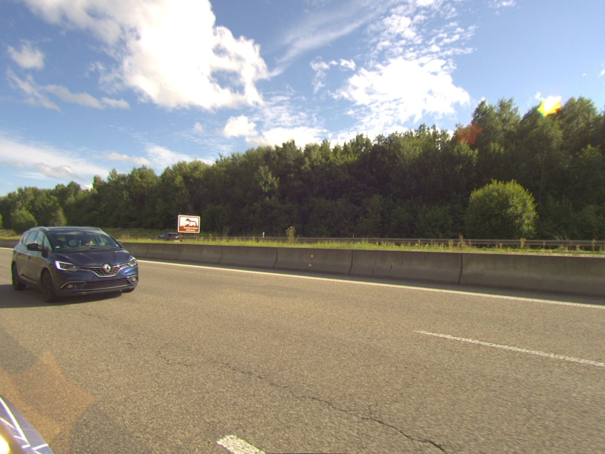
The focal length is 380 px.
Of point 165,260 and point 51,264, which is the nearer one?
point 51,264

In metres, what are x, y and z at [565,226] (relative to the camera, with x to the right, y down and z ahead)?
(26.05, -0.05, 36.91)

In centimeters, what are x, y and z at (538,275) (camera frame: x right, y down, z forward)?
(547, 109, 866)

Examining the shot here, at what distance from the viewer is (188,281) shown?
37.7 feet

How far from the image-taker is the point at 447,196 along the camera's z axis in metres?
47.9

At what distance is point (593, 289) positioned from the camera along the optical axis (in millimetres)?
7851

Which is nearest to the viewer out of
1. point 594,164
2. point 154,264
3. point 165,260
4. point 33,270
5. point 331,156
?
point 33,270

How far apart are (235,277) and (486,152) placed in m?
46.9

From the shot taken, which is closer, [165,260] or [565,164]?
[165,260]

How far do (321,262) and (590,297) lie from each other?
7.49 metres

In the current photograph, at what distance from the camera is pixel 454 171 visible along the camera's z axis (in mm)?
46231

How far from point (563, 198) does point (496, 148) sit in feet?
31.8

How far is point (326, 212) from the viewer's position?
53.7m

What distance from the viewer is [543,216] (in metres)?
40.1

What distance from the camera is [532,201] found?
1370 inches

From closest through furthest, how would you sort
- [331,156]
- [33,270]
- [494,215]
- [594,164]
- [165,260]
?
[33,270] → [165,260] → [494,215] → [594,164] → [331,156]

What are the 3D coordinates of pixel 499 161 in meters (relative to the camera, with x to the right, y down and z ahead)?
(23.97, -7.76, 45.37)

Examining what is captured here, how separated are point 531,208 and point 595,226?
6.27 meters

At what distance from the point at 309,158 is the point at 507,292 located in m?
62.4

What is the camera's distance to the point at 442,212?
43.5m

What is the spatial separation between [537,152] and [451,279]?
4387cm

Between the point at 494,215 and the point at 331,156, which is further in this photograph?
the point at 331,156

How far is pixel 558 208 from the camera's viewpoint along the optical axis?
37.7 meters
